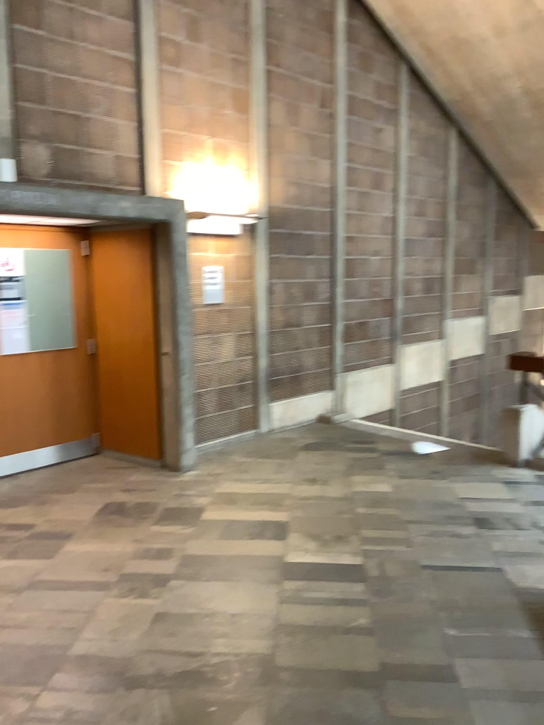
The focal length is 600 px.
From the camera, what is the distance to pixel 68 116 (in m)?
4.39

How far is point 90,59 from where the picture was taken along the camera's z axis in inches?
177

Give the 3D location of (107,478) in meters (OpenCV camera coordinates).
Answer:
(-1.32, 1.00, 4.86)

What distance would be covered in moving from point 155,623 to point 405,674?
115cm

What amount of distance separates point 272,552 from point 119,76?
12.1 feet

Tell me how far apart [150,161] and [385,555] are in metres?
3.51

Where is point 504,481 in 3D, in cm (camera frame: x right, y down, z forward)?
(181, 98, 465)

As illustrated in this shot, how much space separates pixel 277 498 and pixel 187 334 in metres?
1.54

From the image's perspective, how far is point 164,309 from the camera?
16.2ft

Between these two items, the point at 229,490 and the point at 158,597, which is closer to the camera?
the point at 158,597

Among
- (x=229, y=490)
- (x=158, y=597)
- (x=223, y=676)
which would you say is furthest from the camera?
(x=229, y=490)

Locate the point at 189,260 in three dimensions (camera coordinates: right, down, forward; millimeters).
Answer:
(-667, -774, 4949)

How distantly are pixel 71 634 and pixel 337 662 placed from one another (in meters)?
1.22

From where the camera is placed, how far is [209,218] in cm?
500

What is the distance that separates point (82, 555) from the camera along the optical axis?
354 centimetres

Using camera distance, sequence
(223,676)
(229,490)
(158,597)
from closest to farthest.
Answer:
1. (223,676)
2. (158,597)
3. (229,490)

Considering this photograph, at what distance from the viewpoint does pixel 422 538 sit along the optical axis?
3684 mm

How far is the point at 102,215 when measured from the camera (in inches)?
170

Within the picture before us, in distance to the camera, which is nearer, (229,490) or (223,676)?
(223,676)

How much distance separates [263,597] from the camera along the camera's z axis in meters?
3.04

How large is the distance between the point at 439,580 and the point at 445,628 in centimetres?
44

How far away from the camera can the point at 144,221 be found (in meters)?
4.66
